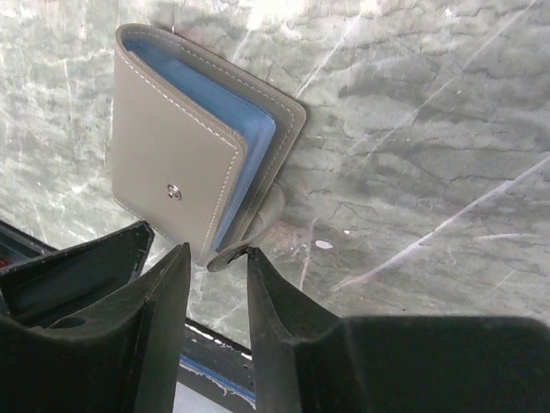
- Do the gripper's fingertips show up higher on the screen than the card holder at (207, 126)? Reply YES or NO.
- NO
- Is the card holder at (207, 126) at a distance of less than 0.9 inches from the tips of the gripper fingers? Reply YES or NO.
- NO
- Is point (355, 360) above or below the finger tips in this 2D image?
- below
